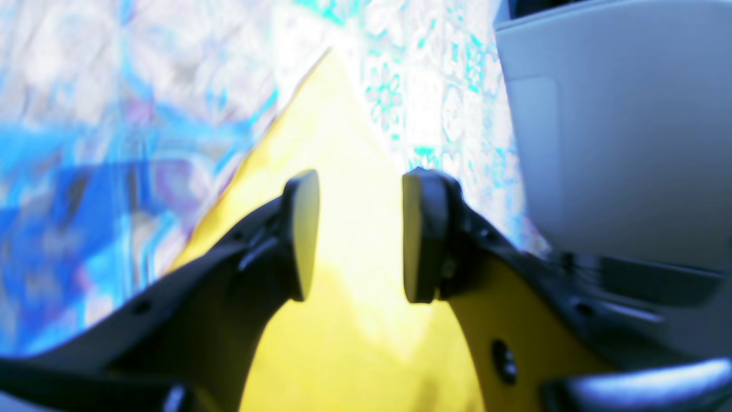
* **the pale grey panel at [617, 143] camera range:** 65 cm
* **the spot at [160, 265] depth estimate:** 17 cm
* **the spot at [24, 351] depth from viewpoint:** 13 cm
* **nearer to lens (the spot at [690, 247] / the spot at [449, 54]):** The spot at [449, 54]
* **depth margin the spot at [295, 365] over the spot at [81, 236]:** 10 cm
* **the spot at [613, 60] camera distance:** 55 cm
